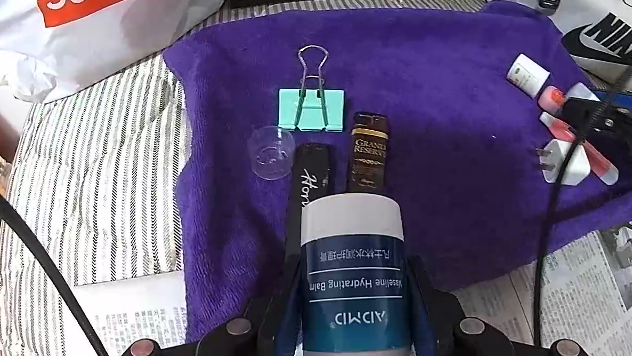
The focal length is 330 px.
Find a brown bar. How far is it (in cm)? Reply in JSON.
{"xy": [369, 151], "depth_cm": 19.5}
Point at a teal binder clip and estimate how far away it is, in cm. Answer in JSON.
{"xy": [313, 108], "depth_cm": 20.5}
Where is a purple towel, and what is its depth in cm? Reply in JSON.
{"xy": [439, 66], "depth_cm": 26.1}
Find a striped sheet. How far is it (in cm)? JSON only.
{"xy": [92, 183], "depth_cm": 17.7}
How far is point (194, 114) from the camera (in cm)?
17.2
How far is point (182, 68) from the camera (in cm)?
19.8
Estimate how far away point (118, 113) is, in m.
0.208
